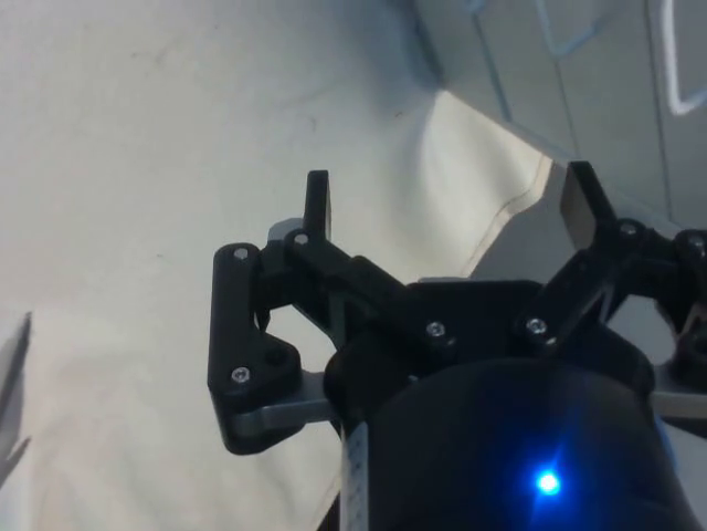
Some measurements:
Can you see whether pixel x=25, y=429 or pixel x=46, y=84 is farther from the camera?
My answer is pixel x=25, y=429.
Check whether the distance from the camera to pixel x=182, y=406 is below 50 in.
yes
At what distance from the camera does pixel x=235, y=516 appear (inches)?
About 30.5 in from the camera.
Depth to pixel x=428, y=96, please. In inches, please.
The depth is 22.6 in.
